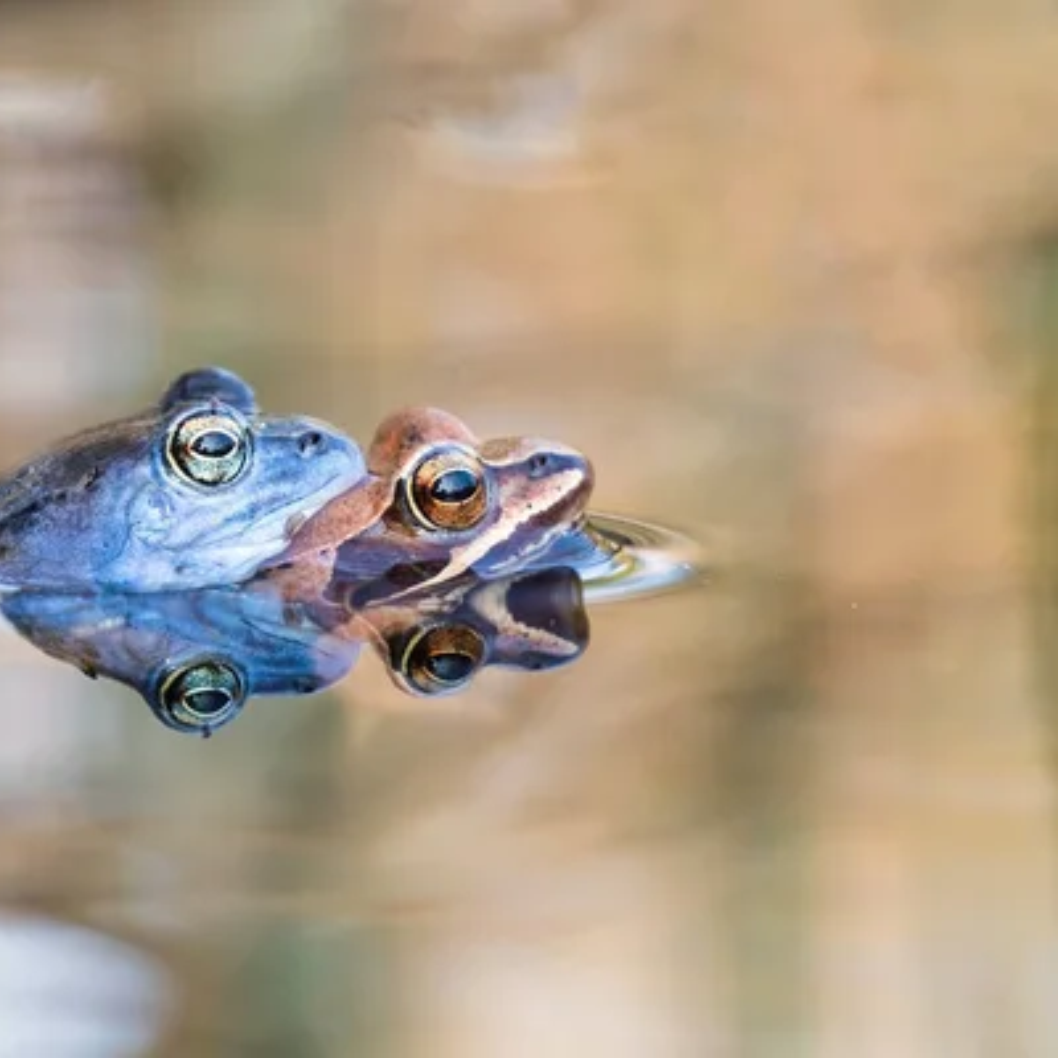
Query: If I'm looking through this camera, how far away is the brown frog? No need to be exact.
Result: The depth is 10 in.
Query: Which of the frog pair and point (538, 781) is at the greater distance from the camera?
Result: The frog pair is further.
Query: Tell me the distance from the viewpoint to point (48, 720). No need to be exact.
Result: About 9 in.
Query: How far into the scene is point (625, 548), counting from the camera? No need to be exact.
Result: The camera is 11 in from point (625, 548).
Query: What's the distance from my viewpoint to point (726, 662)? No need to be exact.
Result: I'd say 9 in.
